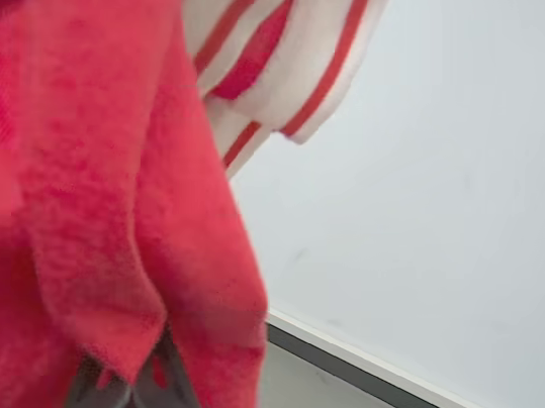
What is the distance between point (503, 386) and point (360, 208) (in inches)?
11.96

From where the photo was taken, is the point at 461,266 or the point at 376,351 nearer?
the point at 461,266

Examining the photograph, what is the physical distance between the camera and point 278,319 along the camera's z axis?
2.934 ft

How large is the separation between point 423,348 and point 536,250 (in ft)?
0.689

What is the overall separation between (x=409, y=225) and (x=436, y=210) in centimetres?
4.2

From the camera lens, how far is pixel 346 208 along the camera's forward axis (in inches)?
31.16

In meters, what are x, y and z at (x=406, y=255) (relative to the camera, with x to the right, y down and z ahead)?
(0.181, 0.074, 0.754)

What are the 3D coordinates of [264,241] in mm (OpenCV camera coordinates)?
(-15, 66, 901)

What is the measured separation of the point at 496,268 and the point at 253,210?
37.8 cm

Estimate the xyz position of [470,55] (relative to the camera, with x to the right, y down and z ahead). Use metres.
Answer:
(0.209, -0.159, 0.646)

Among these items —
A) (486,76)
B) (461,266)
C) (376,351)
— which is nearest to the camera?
(486,76)

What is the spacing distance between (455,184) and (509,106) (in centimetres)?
10.2

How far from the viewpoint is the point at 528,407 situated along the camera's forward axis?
0.702 meters

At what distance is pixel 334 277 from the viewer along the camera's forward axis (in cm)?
83.7

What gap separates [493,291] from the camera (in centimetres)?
69.5

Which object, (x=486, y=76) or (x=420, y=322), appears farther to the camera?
(x=420, y=322)

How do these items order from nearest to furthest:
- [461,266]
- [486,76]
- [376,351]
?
[486,76]
[461,266]
[376,351]

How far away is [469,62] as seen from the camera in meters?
0.648

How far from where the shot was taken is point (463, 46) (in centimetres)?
64.9

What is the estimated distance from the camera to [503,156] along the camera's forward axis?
2.139ft

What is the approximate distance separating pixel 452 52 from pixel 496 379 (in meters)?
0.419

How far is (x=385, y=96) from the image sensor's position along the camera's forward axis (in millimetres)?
714
